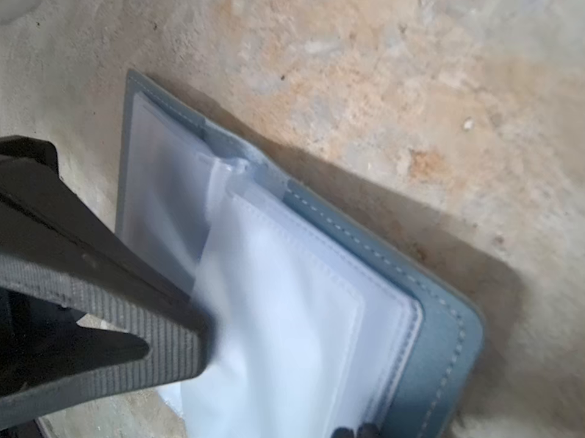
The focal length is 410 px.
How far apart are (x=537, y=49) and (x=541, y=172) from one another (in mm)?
21

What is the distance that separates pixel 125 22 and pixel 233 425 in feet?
0.494

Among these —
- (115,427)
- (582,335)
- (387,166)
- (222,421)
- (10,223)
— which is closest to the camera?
(582,335)

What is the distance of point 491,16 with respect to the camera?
0.073 m

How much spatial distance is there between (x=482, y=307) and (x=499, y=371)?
0.49 inches

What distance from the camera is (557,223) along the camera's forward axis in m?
0.068

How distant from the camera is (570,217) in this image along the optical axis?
6.7 centimetres

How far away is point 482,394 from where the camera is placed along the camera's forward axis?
0.270ft

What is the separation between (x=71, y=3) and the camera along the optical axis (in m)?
0.215

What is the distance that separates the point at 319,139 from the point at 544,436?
0.262 ft

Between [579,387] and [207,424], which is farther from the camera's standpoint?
[207,424]

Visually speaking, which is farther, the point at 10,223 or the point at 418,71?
the point at 10,223

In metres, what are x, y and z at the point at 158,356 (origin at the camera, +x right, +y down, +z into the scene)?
(-0.035, 0.035, 0.117)

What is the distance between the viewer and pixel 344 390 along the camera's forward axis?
9.6 cm

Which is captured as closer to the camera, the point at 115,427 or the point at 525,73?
the point at 525,73

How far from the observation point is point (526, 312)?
74 millimetres

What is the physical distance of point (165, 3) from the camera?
0.509 feet

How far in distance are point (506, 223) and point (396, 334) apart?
3.1 centimetres

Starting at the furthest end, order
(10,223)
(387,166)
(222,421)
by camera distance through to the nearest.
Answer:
1. (222,421)
2. (10,223)
3. (387,166)

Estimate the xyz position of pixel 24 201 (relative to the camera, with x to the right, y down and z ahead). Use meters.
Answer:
(-0.071, -0.005, 0.122)

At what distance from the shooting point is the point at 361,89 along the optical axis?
0.317ft

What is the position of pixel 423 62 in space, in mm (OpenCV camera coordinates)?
(28, -31, 84)

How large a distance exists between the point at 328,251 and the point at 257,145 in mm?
45
